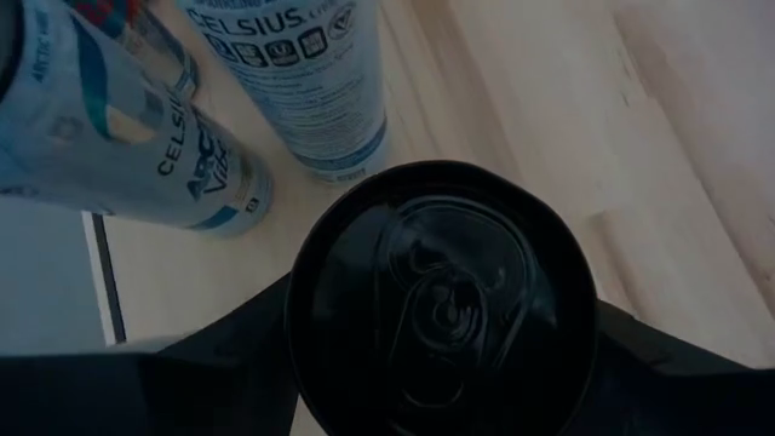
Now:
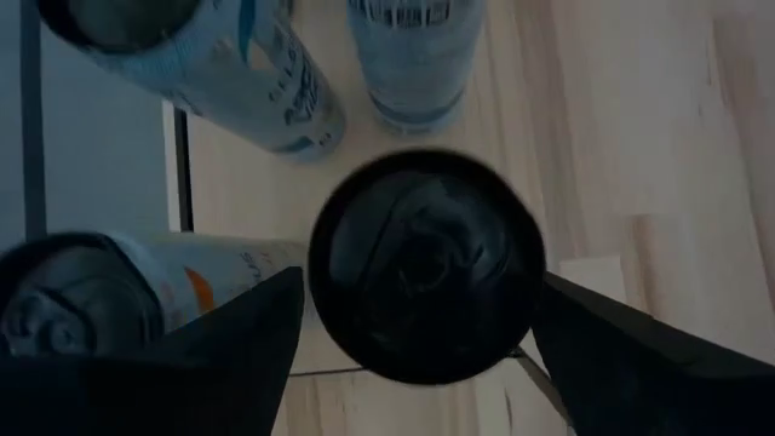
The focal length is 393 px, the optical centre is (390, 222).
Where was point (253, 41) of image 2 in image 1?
[113, 109]
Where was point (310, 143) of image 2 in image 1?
[235, 212]
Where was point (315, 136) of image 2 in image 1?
[238, 204]
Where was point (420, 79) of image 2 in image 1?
[327, 120]
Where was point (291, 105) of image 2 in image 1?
[192, 176]
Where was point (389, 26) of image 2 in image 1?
[266, 67]
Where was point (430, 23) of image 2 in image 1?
[310, 56]
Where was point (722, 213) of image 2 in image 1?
[675, 193]
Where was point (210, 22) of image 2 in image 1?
[38, 97]
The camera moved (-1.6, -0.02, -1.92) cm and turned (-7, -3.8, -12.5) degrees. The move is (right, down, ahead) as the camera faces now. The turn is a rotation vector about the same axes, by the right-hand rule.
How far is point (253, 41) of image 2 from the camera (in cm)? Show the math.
In image 1: (113, 109)
Lens distortion: small
With the camera's turn undone = (113, 109) rotated by (7, 3.8, 12.5) degrees = (173, 5)
Shift in x = 173 - 253 = -80 px
Pixels from centre = 173 - 390 = -217 px
Depth = (focal length * move right - pixels from centre * move ahead) / shift = (393 * (-1.6) - (-217) * (-1.92)) / (-80) = (-628.8 - 416.64) / (-80) = -1045.44 / (-80) = 13.1 cm
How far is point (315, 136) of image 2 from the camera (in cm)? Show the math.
In image 1: (238, 204)
Lens distortion: small
With the camera's turn undone = (238, 204) rotated by (7, 3.8, 12.5) degrees = (277, 127)
Shift in x = 277 - 315 = -38 px
Pixels from centre = 277 - 390 = -113 px
Depth = (focal length * move right - pixels from centre * move ahead) / shift = (393 * (-1.6) - (-113) * (-1.92)) / (-38) = (-628.8 - 216.96) / (-38) = -845.76 / (-38) = 22.3 cm
